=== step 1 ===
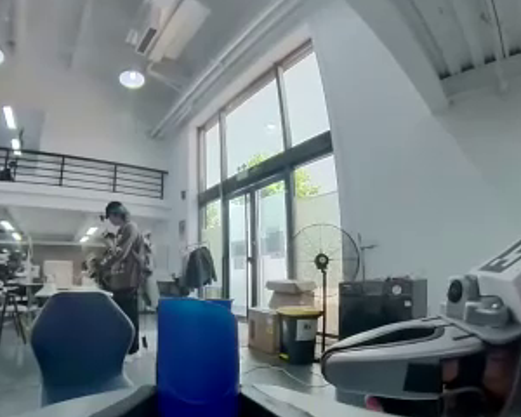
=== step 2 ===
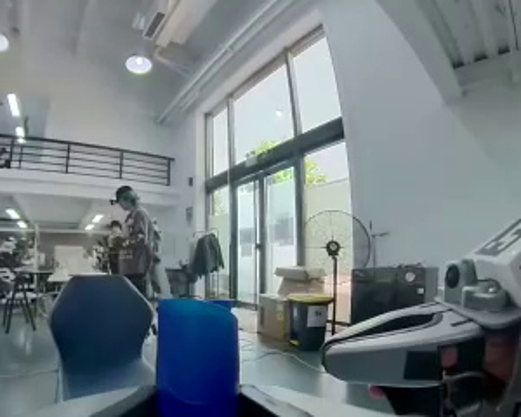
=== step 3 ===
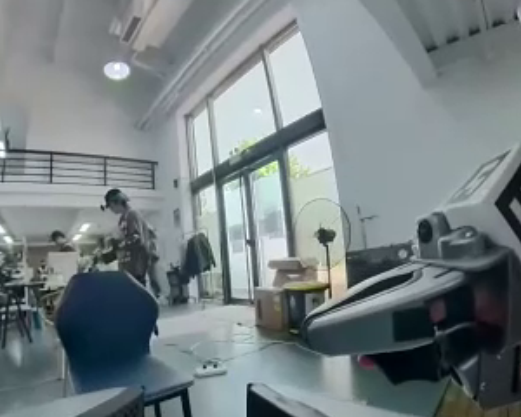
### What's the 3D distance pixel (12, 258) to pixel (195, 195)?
Around 13.8 ft.

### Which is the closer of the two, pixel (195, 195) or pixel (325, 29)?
Pixel (325, 29).

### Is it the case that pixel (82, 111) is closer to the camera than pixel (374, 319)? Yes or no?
No.

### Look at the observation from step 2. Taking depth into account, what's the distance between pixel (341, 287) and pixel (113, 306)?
Around 9.0 ft.

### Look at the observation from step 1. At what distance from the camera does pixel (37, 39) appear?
Around 13.3 ft.

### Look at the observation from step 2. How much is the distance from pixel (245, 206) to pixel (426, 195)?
Around 10.1 ft.

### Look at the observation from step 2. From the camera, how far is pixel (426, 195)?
Around 8.3 ft.

